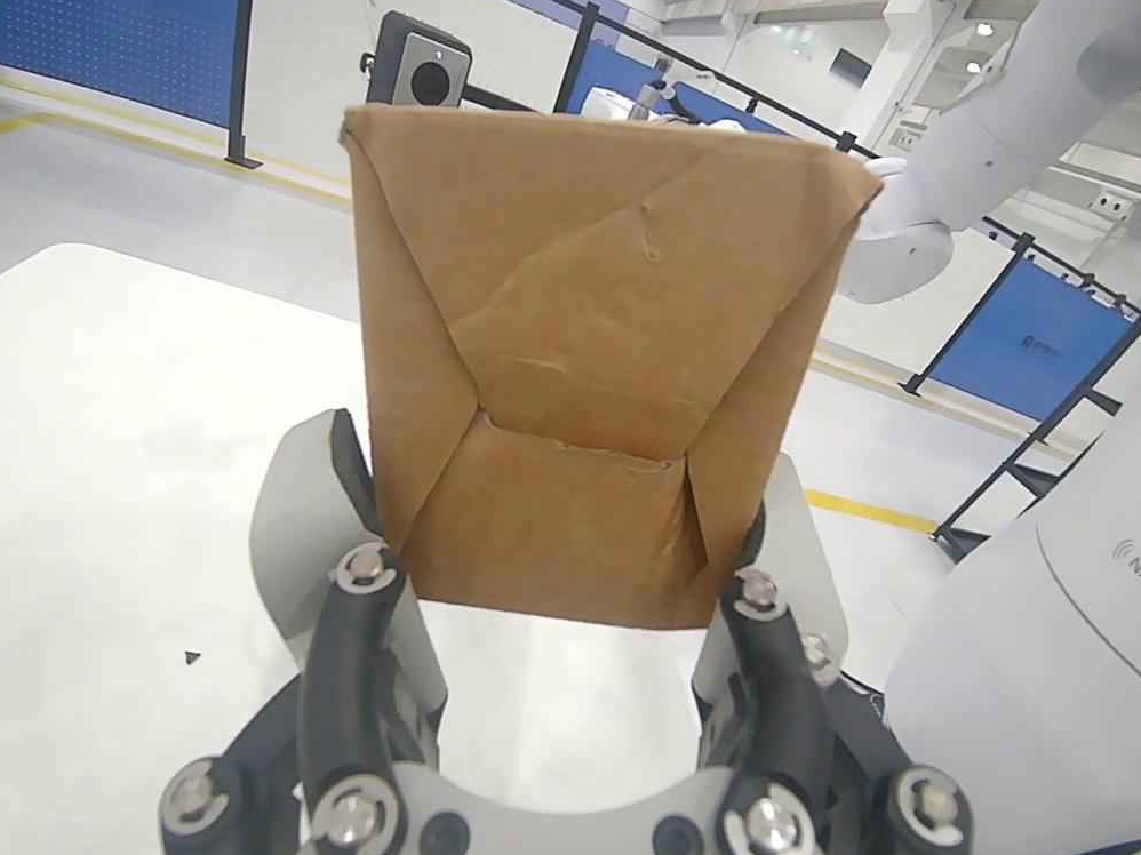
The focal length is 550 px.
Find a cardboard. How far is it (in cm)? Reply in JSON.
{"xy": [592, 310], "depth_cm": 8.6}
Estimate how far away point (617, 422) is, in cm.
9.5
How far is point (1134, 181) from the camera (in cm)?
400.7
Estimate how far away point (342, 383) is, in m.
0.518
